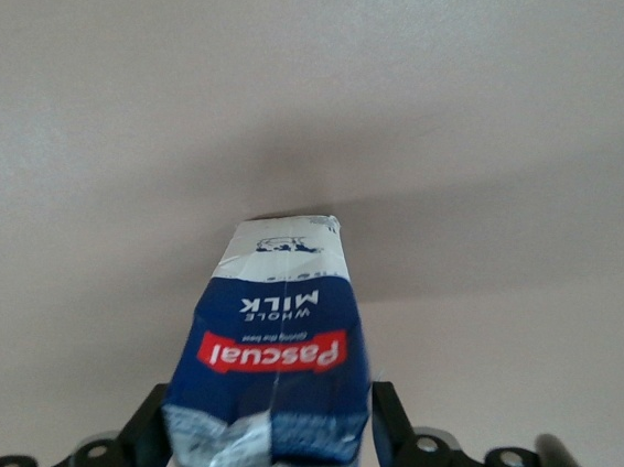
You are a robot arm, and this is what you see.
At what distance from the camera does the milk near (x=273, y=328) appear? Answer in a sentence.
Its depth is about 16.2 centimeters.
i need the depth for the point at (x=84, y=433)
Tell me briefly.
Roughly 41.9 centimeters.
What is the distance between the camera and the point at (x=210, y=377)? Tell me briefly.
Depth: 13.4 centimeters.
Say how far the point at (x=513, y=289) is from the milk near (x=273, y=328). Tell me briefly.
22.7 centimeters or so.
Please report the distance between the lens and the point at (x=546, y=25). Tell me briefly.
25.6 centimeters.
